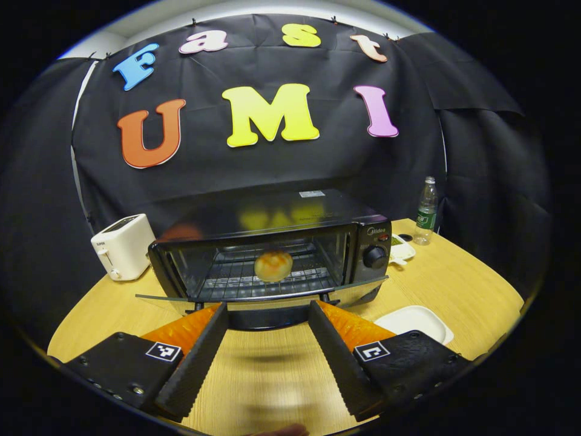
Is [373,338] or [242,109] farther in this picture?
[242,109]

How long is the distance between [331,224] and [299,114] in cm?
57.9

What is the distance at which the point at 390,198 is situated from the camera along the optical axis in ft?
2.469

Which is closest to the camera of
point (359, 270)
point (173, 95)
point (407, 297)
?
point (359, 270)

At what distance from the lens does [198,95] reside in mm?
519

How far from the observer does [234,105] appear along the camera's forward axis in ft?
1.841

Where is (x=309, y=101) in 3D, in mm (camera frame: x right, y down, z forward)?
(82, -486, 590)

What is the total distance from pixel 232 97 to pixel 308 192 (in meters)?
0.520

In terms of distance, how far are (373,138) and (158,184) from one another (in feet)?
2.742

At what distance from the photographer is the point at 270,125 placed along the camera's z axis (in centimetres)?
60.7

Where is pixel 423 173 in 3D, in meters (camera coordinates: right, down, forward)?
(0.610, -0.229, 0.702)

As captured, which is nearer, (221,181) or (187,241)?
(187,241)

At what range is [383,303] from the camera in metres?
0.289

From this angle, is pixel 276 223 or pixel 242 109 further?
pixel 242 109

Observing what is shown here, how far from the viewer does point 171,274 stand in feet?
0.710

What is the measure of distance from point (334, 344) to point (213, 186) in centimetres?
64.9

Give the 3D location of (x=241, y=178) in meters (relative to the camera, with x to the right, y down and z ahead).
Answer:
(-0.168, -0.154, 0.639)

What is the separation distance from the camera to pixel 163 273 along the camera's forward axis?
0.687 feet

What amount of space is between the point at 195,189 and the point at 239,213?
1.380ft

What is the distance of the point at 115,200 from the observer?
1.698ft

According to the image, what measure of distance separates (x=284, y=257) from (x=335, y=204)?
12.7cm

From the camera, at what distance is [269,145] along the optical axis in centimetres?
62.4

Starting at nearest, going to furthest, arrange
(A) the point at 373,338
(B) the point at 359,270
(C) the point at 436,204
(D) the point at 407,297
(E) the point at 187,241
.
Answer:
1. (A) the point at 373,338
2. (E) the point at 187,241
3. (B) the point at 359,270
4. (D) the point at 407,297
5. (C) the point at 436,204
